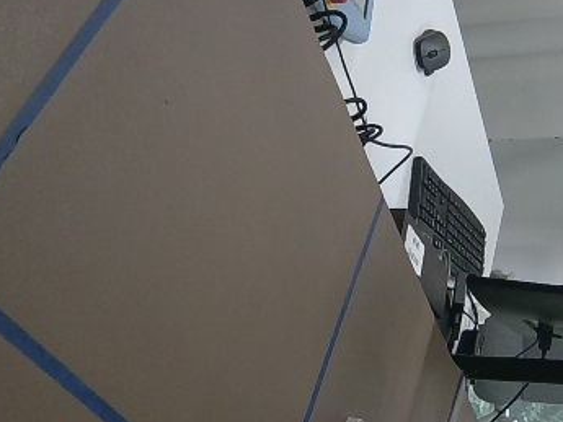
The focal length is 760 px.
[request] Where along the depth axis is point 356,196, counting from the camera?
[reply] 31.2 in.
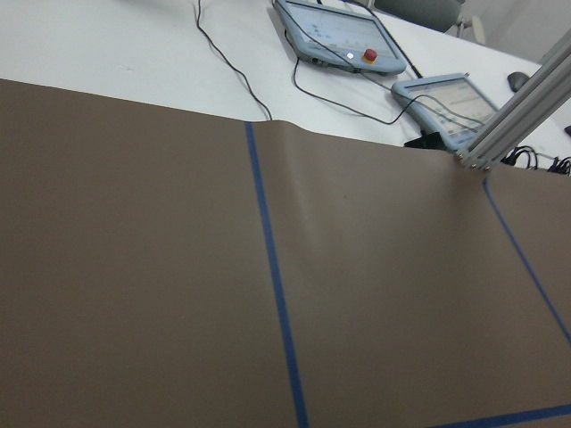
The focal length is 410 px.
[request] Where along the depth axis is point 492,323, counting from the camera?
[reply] 20.0 in.
